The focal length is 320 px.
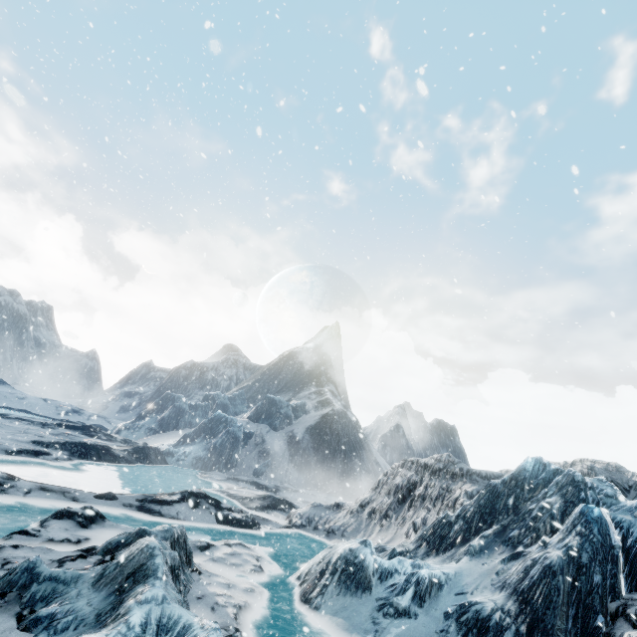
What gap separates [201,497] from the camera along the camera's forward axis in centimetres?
1427

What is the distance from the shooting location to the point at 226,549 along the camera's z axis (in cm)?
994

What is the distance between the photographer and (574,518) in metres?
9.15

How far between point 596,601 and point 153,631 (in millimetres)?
9319

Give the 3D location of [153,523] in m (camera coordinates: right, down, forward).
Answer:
(-6.05, 7.52, 11.70)

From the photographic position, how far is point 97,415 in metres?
60.3

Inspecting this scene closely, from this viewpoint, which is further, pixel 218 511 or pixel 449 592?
pixel 218 511

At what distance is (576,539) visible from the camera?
8.49m

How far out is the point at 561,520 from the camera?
9.84 m

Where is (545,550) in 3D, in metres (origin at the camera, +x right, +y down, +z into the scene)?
(6.07, 6.20, 8.50)

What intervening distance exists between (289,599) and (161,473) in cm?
2110

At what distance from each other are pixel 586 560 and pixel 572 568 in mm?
408

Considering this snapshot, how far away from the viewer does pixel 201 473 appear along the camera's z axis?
1136 inches

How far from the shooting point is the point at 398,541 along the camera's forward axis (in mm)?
14312

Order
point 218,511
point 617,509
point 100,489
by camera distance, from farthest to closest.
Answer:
1. point 100,489
2. point 218,511
3. point 617,509

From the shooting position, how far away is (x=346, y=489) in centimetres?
3566

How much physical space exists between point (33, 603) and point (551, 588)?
10411mm

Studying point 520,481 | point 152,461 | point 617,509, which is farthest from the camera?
point 152,461

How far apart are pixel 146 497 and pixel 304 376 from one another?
49.0 metres

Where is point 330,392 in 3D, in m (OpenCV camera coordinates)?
(2.09, 12.46, 53.53)

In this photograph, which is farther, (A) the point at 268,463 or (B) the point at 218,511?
(A) the point at 268,463

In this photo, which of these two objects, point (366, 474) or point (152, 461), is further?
point (366, 474)

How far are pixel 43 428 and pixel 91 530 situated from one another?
26.5 metres
